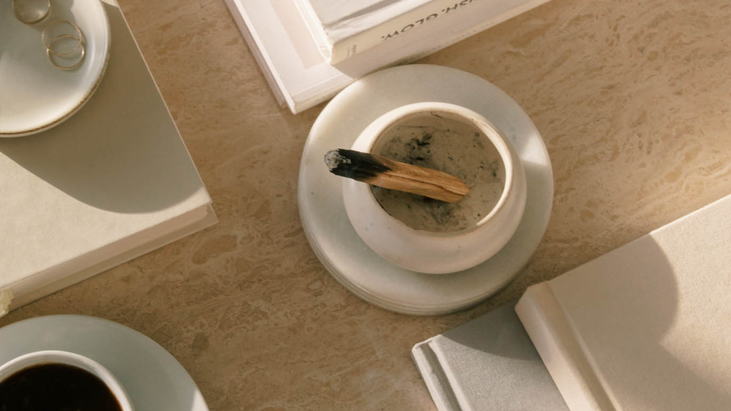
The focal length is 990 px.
Q1. Give me the width of the round white saucer at pixel x=343, y=234, please. (in m)
A1. 0.132

Q2. The palo santo stick at pixel x=396, y=174 — how wide is it in reality? (in m)
A2. 0.012

Q3. Width across the white ceramic incense bowl at pixel x=425, y=241, please. (in m)
A3. 0.086

Q4. How far from the palo santo stick at pixel x=396, y=174 is the white ceramic incense bowl at pixel x=425, y=241? (in m)
A4. 0.038

Q5. I want to know how far the round white saucer at pixel x=343, y=234 is from the camera. (in m)
A5. 0.522

